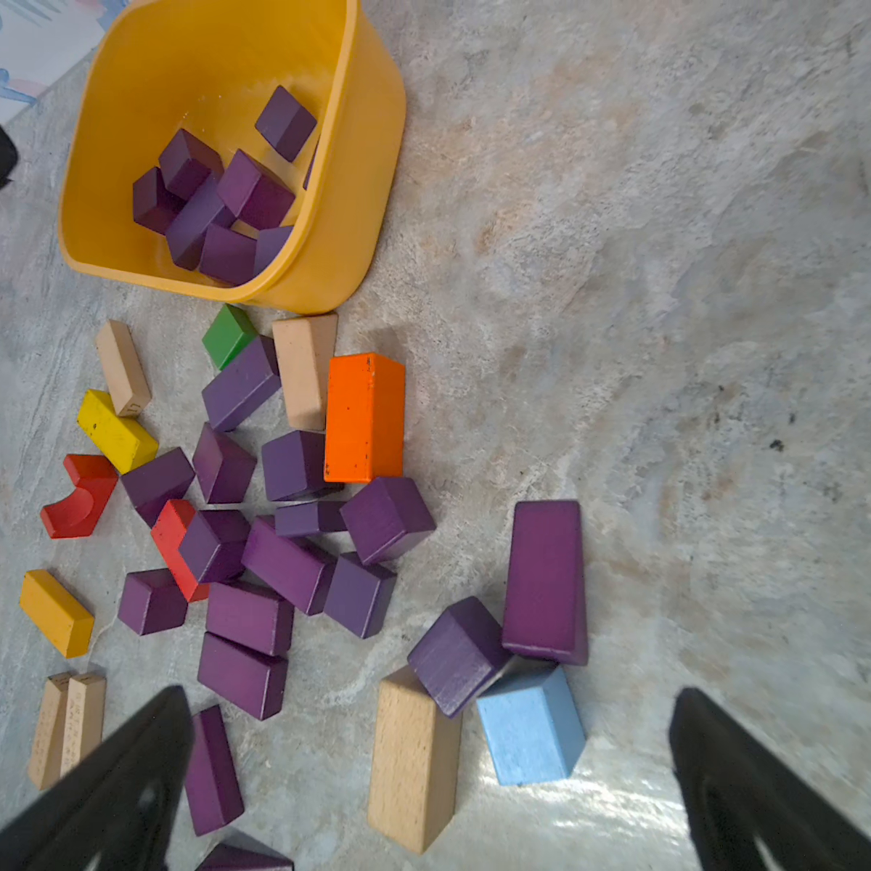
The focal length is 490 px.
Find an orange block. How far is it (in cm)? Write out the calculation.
Location: (366, 418)
Edge pixels: (326, 416), (404, 419)
Size in the image = √((404 - 326)² + (419 - 416)²) = 78 px
Physical size ≈ 4.1 cm
Depth = focal length × physical size / size in the image = 490 × 4.1 / 78 = 25.8 cm
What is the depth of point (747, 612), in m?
0.19
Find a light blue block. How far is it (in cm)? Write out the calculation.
Location: (530, 729)
Edge pixels: (486, 741), (578, 716)
Size in the image = √((578 - 486)² + (741 - 716)²) = 95 px
Physical size ≈ 4.1 cm
Depth = focal length × physical size / size in the image = 490 × 4.1 / 95 = 21.1 cm
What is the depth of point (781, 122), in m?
0.20
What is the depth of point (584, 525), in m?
0.23
